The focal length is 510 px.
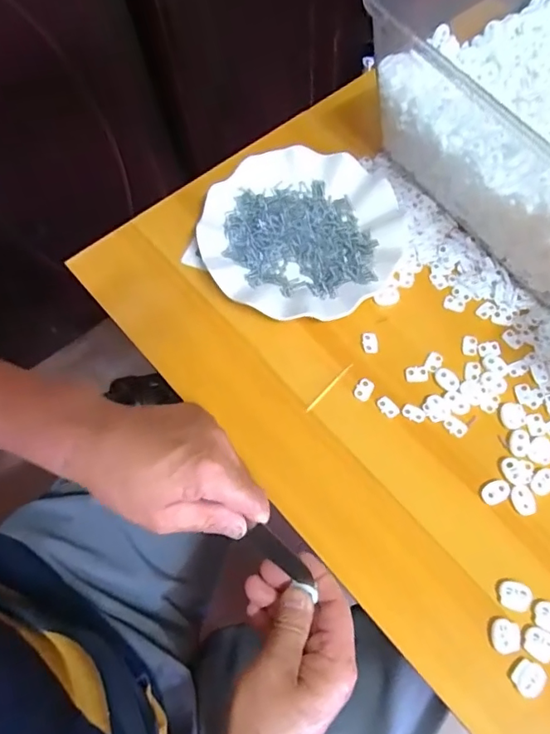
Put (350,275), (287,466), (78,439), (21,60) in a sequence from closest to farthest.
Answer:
(78,439) → (287,466) → (350,275) → (21,60)

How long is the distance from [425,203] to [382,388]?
7.82 inches

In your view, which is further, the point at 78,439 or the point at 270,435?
the point at 270,435

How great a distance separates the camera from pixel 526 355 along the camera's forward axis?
432mm

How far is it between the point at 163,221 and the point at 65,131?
1.064 feet

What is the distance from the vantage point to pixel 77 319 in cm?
93.4

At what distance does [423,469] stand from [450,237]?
228 mm

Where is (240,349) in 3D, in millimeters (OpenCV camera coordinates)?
(-28, -13, 457)

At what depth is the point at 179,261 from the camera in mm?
497

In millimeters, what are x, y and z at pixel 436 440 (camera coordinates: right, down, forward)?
(132, 61, 403)

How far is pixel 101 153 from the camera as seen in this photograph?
77.9cm

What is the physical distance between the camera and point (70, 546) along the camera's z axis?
1.543ft

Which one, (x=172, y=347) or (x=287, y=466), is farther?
(x=172, y=347)

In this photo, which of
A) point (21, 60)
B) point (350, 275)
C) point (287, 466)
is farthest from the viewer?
point (21, 60)

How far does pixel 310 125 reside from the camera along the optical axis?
580 millimetres

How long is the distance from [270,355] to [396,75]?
0.870 feet

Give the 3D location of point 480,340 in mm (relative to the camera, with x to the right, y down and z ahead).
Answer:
(181, -22, 442)

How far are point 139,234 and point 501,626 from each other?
0.456 meters

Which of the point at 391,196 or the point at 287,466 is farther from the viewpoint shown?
the point at 391,196

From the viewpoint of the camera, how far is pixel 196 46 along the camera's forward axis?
31.07 inches

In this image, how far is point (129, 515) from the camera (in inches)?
12.67

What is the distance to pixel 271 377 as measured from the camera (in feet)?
1.459

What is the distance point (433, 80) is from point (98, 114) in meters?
0.470
